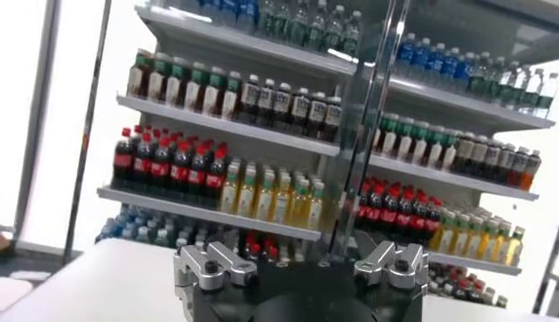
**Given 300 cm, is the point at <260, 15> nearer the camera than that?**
Yes

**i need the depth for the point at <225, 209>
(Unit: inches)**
About 45 in.

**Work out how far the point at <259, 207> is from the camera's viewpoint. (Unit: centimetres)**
Maybe 116 cm.

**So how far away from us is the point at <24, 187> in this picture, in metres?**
It's 1.62 m away.

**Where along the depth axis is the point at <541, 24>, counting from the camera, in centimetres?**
About 122 cm from the camera.

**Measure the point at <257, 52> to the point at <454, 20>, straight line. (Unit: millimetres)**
Estimated: 935 mm.

